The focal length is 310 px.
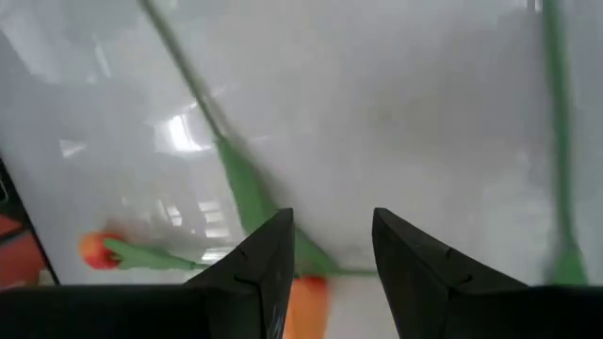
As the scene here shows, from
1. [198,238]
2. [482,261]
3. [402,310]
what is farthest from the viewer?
[198,238]

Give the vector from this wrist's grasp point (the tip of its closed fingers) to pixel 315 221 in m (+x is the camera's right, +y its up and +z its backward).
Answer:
(-0.004, -0.011, -0.072)

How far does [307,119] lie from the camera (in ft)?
0.541

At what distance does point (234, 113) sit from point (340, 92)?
0.230ft

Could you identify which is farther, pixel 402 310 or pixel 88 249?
pixel 88 249

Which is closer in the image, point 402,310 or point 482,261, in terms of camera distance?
point 402,310

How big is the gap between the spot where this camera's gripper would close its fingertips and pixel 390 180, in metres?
0.057

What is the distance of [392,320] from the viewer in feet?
0.575

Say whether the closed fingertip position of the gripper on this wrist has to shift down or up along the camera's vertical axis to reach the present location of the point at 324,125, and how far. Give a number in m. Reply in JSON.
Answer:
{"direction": "up", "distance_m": 0.043}

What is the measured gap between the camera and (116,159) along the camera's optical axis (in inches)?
10.07

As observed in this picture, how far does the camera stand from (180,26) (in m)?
0.187

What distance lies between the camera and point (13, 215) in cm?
36.5

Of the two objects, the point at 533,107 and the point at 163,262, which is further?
the point at 163,262

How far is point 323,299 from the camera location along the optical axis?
0.609 feet

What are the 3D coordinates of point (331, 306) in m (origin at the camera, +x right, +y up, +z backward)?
(0.017, -0.086, -0.193)

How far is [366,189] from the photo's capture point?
0.527ft

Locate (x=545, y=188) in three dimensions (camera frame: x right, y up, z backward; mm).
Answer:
(100, -7, -124)

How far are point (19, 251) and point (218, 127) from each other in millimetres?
366

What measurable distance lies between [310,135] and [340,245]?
0.218ft

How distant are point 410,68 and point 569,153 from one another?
0.233 feet

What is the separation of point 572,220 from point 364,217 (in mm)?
88

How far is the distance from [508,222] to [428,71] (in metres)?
0.076

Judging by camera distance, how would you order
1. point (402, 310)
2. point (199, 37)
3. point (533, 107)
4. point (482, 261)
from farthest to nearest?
point (199, 37) → point (482, 261) → point (533, 107) → point (402, 310)

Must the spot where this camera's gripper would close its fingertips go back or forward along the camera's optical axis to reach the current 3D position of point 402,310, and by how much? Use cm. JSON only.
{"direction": "back", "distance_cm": 3.1}

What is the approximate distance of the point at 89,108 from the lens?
0.253 metres

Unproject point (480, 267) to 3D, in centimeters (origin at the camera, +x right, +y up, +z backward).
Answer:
(3.7, -2.0, -6.4)

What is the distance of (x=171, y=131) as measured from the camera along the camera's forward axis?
8.49 inches
